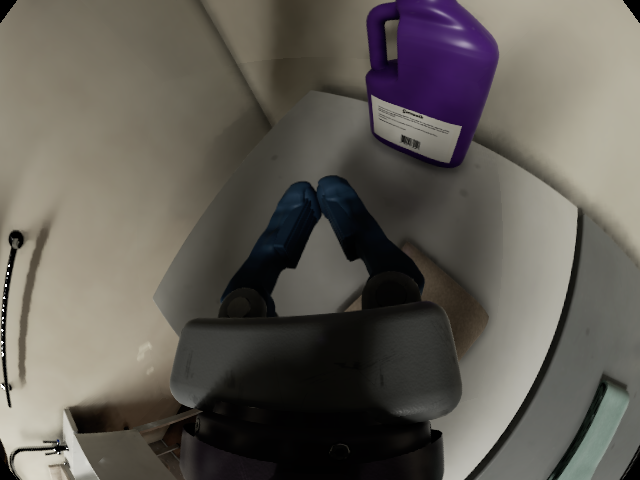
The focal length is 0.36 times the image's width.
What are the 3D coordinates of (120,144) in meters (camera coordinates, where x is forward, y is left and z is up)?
(0.373, 0.470, 0.225)

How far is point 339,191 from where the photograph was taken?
0.335 ft

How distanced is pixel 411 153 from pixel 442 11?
0.713 ft

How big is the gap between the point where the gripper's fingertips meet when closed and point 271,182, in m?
0.272

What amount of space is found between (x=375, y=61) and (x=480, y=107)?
0.145m

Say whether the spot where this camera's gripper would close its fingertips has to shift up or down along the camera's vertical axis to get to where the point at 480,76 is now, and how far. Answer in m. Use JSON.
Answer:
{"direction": "up", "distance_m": 0.139}

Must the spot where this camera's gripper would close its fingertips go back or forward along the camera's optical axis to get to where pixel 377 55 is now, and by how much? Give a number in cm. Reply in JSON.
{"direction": "forward", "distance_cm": 10.5}

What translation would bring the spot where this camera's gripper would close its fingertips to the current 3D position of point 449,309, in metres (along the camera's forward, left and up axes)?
(0.108, -0.147, -0.103)

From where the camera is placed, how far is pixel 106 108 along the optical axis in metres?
0.296

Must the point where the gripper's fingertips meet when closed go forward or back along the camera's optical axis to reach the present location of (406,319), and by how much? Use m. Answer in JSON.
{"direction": "back", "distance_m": 0.076}

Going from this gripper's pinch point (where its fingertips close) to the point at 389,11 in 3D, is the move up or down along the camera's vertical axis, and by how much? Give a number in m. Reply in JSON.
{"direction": "up", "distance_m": 0.224}

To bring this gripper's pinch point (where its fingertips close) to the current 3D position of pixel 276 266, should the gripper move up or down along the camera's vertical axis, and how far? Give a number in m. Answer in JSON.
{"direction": "down", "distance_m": 0.035}

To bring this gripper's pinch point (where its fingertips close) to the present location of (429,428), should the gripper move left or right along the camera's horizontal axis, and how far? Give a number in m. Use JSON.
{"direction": "right", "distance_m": 0.026}

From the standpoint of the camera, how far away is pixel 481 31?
0.118m

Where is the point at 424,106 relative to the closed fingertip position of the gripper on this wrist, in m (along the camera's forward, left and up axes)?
(0.105, -0.124, 0.135)

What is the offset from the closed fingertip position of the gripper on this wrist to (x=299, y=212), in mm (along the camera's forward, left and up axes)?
(-19, 9, -12)

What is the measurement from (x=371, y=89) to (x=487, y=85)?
0.151 m

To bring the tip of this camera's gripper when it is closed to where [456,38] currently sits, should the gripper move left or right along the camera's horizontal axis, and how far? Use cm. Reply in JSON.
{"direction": "right", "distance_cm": 12.6}

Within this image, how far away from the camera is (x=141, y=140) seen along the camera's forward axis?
41.7cm

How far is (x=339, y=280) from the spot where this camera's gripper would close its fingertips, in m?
0.188
